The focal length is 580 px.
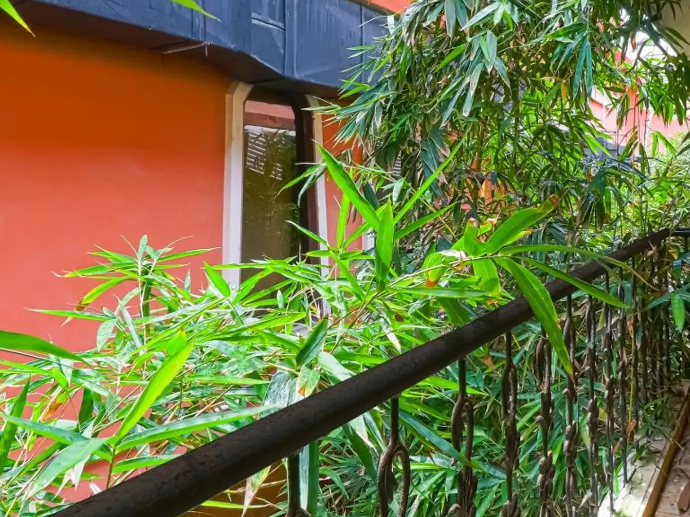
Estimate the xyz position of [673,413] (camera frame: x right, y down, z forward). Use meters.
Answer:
(1.51, 0.72, 2.49)

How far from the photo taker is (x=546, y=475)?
134 cm

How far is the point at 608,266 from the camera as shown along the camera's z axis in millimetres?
1402

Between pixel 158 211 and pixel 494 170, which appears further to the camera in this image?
pixel 158 211

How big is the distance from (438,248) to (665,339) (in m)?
1.35

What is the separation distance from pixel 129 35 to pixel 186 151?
2.13 ft

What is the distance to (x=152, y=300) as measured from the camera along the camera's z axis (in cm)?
171

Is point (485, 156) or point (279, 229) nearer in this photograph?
point (485, 156)

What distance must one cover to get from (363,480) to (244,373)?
0.99 metres

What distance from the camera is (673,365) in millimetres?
2752

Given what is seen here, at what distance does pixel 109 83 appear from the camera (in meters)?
2.87

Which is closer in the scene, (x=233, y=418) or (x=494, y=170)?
(x=233, y=418)

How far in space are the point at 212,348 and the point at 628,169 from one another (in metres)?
1.92

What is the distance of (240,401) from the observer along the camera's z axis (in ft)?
3.66

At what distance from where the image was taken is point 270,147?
377 centimetres

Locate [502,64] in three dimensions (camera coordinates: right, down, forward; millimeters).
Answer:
(596, -732, 2042)

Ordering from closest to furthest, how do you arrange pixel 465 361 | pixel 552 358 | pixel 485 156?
pixel 465 361 < pixel 552 358 < pixel 485 156

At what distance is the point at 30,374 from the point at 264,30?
239cm

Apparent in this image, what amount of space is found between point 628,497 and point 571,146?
133 centimetres

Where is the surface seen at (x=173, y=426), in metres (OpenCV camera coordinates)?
(-0.21, 0.21, 0.86)

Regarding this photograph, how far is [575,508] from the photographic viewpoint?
173 centimetres

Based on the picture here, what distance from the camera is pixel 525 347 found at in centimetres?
197

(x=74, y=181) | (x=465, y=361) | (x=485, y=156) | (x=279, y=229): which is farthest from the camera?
(x=279, y=229)
